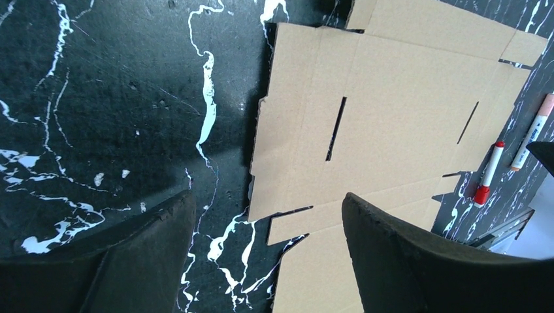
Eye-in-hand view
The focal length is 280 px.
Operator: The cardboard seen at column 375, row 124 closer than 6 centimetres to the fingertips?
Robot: No.
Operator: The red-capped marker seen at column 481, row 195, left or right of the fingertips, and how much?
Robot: For the red-capped marker seen at column 481, row 195: 31.5 centimetres to the right.
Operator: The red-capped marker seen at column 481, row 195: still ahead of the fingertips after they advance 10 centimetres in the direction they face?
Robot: Yes.
